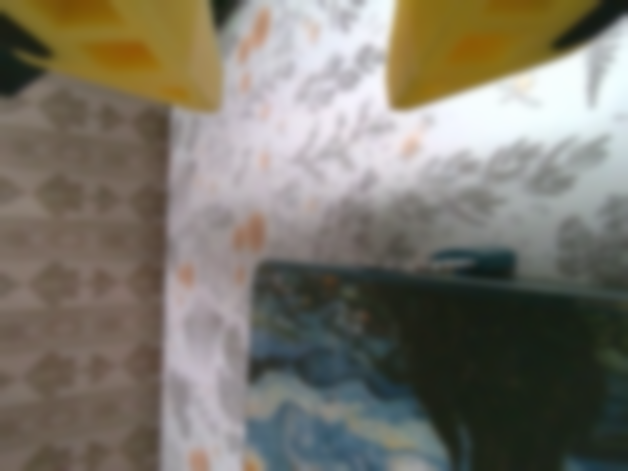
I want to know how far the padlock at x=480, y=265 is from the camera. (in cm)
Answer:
14.5 centimeters
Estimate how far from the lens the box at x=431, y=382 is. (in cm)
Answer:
10.3 centimeters
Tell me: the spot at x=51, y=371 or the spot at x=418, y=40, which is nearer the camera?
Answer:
The spot at x=418, y=40
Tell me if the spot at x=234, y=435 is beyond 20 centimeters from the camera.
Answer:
Yes
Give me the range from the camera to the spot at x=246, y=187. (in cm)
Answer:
38.8 centimeters
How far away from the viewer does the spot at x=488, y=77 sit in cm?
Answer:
7.3 centimeters
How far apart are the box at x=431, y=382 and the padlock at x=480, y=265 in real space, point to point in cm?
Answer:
6.0 centimeters
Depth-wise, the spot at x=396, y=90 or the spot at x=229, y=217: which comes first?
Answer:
The spot at x=396, y=90
